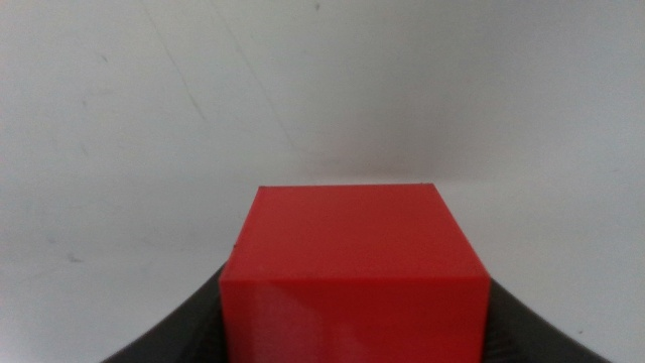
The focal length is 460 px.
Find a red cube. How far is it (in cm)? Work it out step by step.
Position in the image: (352, 272)
Endpoints: (223, 273), (486, 273)
Size in the image = 486 - 223 = 263 px
Real size ~ 5.4 cm
Distance from the camera = focal length * real size / size in the image = 460 * 5.4 / 263 = 9.4 cm
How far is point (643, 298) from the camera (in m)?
0.174
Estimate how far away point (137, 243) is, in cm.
18.3
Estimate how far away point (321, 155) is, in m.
0.170
